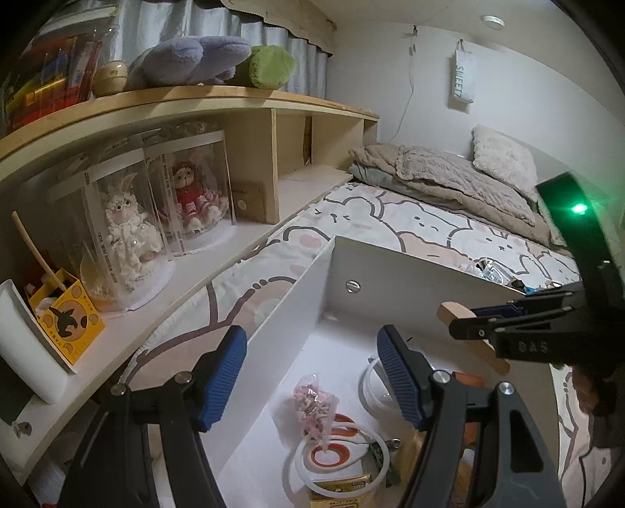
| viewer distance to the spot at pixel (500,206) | 0.72 m |
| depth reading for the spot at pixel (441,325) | 0.28 m |
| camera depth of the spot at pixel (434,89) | 0.88 m |
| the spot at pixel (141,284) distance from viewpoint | 0.30 m |
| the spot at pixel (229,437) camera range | 0.16 m |
